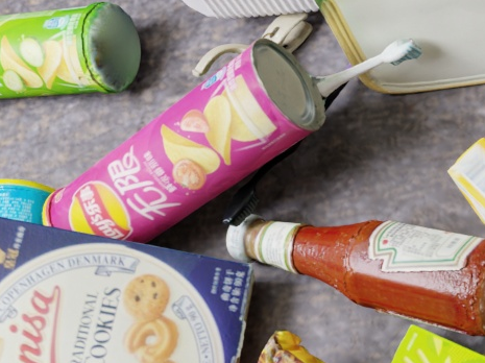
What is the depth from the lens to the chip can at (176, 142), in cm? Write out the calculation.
Edge pixels: (64, 230), (294, 57)
Physical span across the view ≈ 19.8 cm
Span in the image = √((294 − 64)² + (230 − 57)²) = 288 px
Focal length ≈ 960 px
Distance from the camera = focal length × physical span ÷ span in the image = 960 × 19.8 ÷ 288 = 66.0 cm
